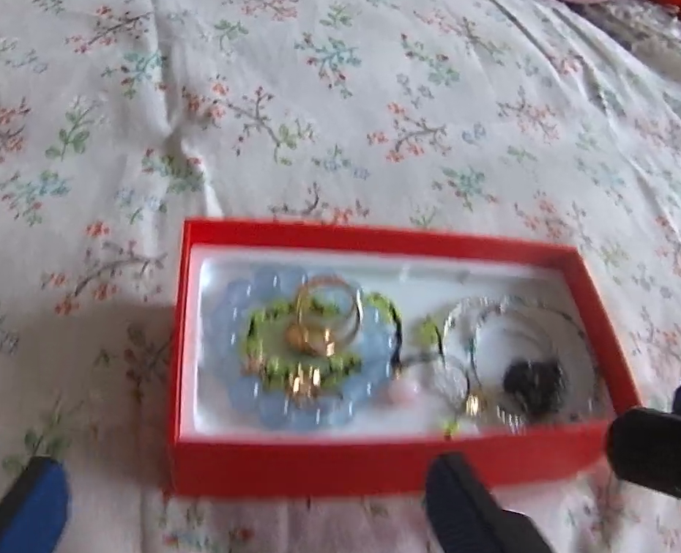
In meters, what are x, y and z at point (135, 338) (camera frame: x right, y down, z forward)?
(-0.087, 0.026, 0.213)

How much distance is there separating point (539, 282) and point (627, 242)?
0.469 feet

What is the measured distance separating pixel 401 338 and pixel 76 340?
0.444ft

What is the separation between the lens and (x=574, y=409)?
7.92 inches

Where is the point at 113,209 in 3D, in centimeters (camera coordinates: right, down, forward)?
(-11.4, -3.5, 25.1)

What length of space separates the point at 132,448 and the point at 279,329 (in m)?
0.073

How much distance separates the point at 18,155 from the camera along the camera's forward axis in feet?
0.903

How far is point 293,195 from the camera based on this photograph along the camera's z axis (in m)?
0.288

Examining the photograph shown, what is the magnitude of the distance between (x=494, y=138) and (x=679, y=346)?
0.189 meters

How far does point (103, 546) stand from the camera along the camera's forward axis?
15.5 cm

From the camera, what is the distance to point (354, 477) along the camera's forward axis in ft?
0.571

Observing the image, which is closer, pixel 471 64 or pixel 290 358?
pixel 290 358

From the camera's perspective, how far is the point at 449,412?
19.1 centimetres

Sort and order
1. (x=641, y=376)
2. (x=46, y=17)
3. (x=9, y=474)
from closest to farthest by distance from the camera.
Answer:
(x=9, y=474) < (x=641, y=376) < (x=46, y=17)

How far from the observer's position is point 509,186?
331mm

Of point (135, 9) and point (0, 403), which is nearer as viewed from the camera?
point (0, 403)

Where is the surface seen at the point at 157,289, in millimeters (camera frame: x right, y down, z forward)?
(-82, 6, 232)

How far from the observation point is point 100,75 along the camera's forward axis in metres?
0.295

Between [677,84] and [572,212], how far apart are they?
1.101 ft

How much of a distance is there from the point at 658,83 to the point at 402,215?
15.39 inches

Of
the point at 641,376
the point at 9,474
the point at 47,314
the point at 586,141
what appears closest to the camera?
the point at 9,474

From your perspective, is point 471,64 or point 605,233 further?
point 471,64

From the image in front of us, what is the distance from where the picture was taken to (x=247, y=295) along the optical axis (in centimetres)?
19.7
